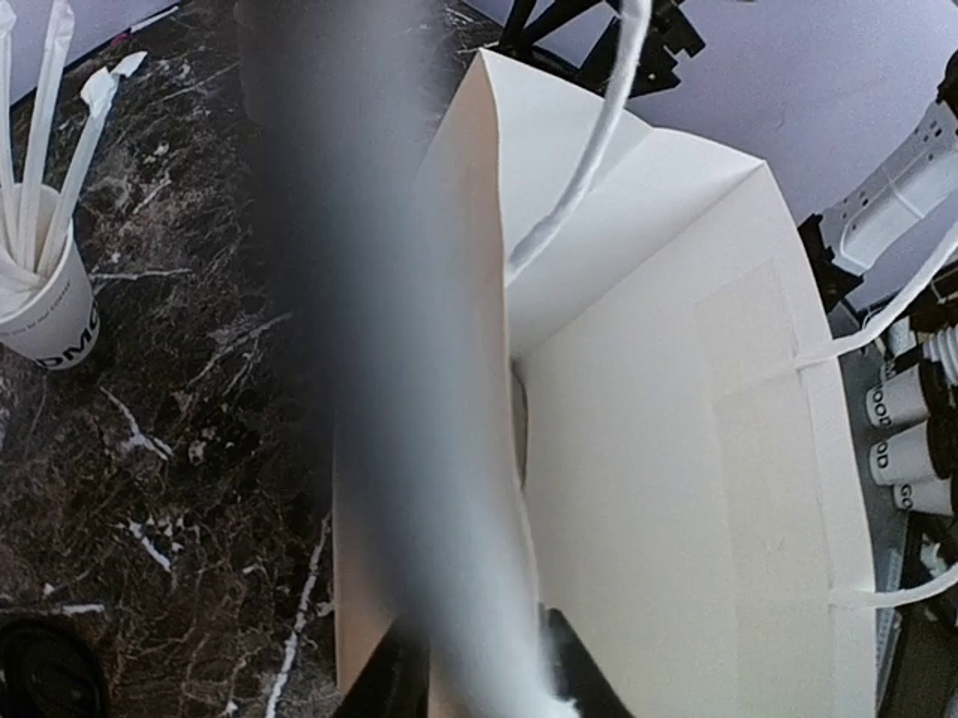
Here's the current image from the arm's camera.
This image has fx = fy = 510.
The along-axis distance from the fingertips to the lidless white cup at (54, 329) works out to 15.1 cm.
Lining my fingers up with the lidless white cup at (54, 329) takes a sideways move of 23.8 cm to the left.
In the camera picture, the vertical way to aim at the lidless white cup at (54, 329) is up.
